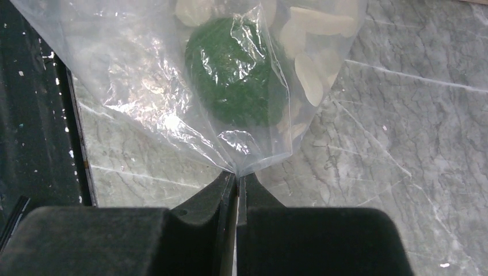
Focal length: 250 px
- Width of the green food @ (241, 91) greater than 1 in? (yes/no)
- Yes
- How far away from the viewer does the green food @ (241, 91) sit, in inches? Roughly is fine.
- 6 in
